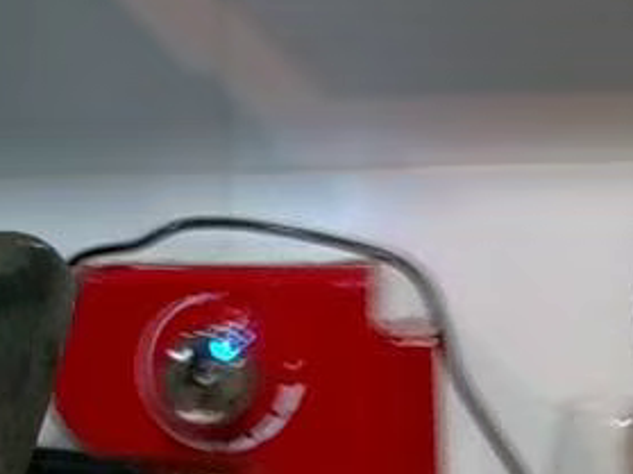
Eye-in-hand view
What's the 3D distance the spot at (321, 443) to the spot at (323, 334)?
Answer: 5.1 cm
Give me the range from the camera to the spot at (352, 187).
Answer: 63.3 cm
When you look at this photo, can you tell me which of the two, the spot at (55, 302) or the spot at (321, 443), is positioned farther away from the camera that took it?
Answer: the spot at (321, 443)
How do the spot at (309, 155) and the spot at (357, 418) compare, which is closer to the camera?
Answer: the spot at (357, 418)
Is distance camera to the spot at (323, 334) smaller than 30 cm?
Answer: no
How far away from the viewer does the spot at (305, 198) sit?
Answer: 63.6 cm
